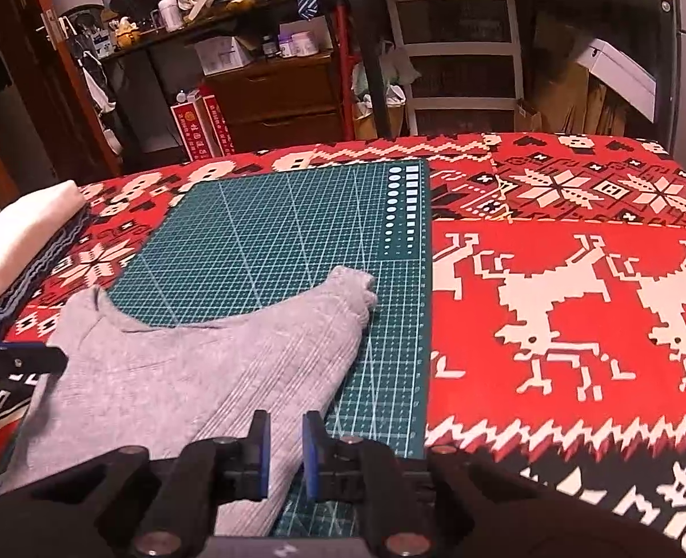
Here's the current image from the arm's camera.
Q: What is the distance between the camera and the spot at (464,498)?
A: 6.6 cm
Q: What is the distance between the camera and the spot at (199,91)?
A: 162.9 cm
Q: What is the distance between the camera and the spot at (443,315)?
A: 28.3 cm
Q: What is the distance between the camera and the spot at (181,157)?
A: 201.9 cm
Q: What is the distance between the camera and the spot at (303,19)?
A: 128.1 cm
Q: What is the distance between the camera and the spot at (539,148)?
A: 46.8 cm
